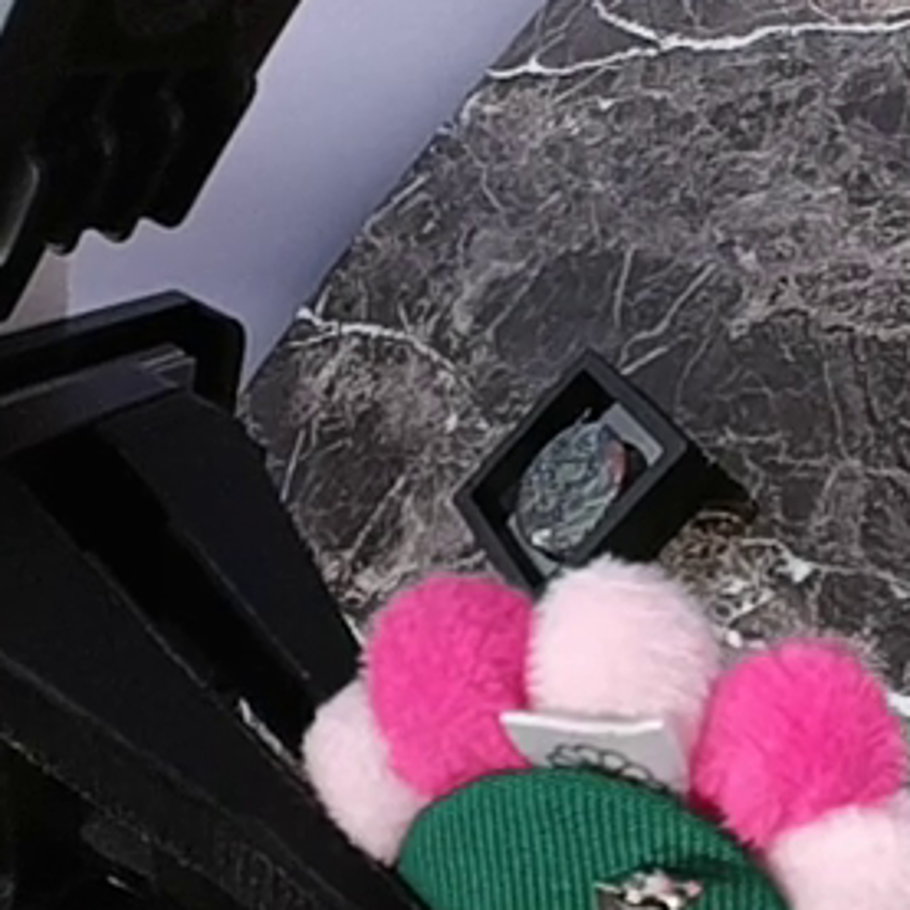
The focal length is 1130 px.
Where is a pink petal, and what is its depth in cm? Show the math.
Location: (803, 744)
Endpoints: (694, 775), (884, 701)
Size in the image = sqrt((884 - 694)^2 + (775 - 701)^2) = 204 px
True size ≈ 1.6 cm
Depth = focal length * true size / size in the image = 1130 * 1.6 / 204 = 8.9 cm
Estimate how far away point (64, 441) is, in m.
0.115
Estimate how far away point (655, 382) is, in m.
0.368
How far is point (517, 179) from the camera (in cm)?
49.0
